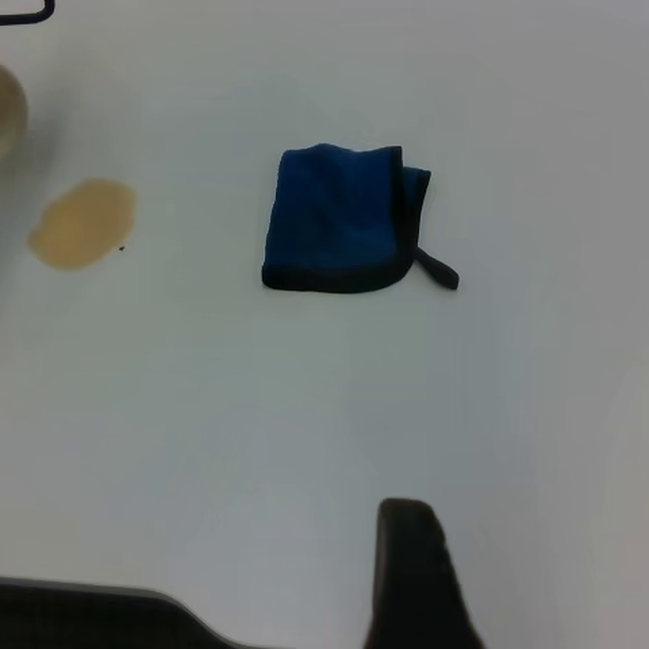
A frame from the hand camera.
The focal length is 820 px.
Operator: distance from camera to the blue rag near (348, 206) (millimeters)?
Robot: 596 millimeters
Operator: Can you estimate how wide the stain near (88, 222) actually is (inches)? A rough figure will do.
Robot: 4 inches
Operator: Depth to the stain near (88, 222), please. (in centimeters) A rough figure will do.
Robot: 62 centimeters
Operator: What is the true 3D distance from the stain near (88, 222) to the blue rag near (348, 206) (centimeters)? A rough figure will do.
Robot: 20 centimeters
